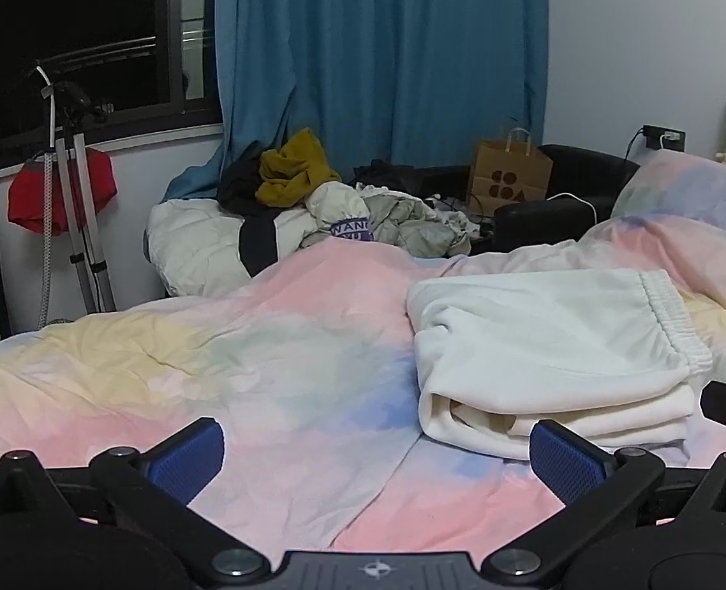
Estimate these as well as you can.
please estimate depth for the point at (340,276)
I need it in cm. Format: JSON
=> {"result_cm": 76.4}
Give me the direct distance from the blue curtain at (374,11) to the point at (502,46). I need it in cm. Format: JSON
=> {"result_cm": 63.9}
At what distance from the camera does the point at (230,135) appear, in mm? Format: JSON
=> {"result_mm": 1553}
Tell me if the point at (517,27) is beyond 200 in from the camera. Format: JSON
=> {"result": false}
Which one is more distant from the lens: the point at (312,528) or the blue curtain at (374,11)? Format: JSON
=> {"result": "blue curtain at (374,11)"}
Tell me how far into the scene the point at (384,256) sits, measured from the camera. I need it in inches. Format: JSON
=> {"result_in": 32.5}
